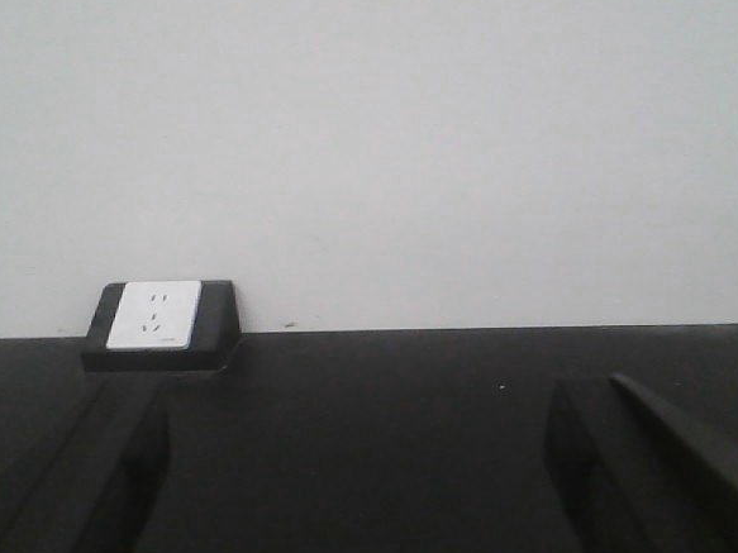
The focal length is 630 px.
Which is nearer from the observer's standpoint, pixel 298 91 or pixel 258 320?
pixel 298 91

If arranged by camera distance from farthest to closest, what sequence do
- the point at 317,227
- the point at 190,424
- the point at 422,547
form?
1. the point at 317,227
2. the point at 190,424
3. the point at 422,547

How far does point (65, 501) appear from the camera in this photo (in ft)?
0.268

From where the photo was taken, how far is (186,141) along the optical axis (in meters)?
0.659

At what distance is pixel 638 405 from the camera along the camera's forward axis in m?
0.101

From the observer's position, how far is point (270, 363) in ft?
2.144

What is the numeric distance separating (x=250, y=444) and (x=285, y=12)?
412 mm

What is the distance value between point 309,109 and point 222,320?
0.795 ft

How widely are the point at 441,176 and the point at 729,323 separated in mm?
348

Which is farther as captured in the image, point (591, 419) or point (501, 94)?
point (501, 94)

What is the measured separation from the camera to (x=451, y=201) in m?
0.664

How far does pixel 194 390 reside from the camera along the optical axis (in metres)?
0.610

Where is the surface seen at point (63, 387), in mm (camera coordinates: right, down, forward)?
(-303, 111, 626)

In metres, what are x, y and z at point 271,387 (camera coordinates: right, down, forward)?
(-0.094, 0.108, 0.609)

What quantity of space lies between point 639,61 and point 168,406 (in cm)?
55.6

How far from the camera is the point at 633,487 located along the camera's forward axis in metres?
0.085

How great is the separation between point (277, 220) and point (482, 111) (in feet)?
0.804

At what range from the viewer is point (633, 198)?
64.9 cm

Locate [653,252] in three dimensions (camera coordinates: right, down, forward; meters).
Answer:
(0.299, -0.026, 0.668)

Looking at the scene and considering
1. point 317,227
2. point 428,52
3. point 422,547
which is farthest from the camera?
point 317,227

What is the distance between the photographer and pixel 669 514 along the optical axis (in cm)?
8.0

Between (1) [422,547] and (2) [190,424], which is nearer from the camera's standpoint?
(1) [422,547]

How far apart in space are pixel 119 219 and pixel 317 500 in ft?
1.324
